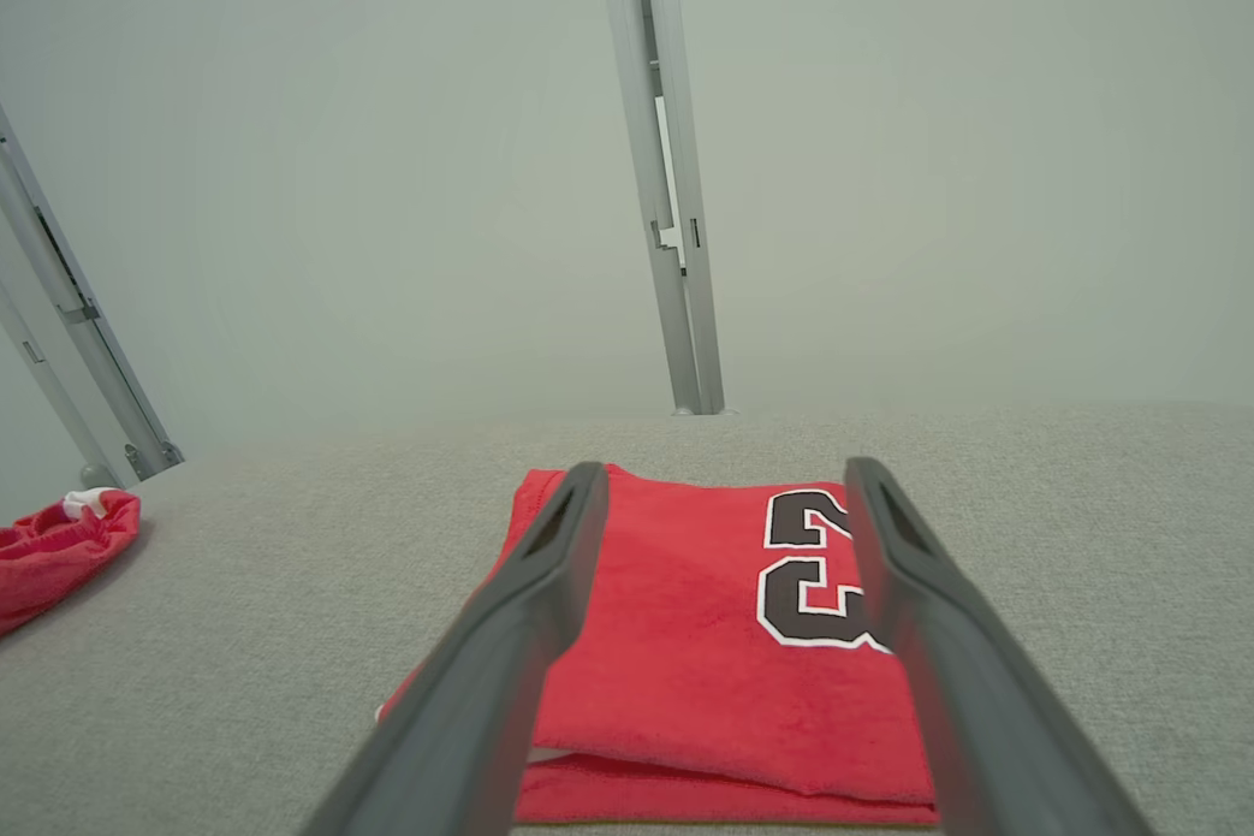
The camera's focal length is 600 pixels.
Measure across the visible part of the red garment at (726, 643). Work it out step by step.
Actual size ≈ 15.2 cm
Edge pixels: (726, 820), (727, 488)
Size in pixels = √((727 - 726)² + (820 - 488)²) = 332 px
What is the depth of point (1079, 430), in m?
0.426
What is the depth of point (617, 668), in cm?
23.9
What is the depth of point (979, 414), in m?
0.465
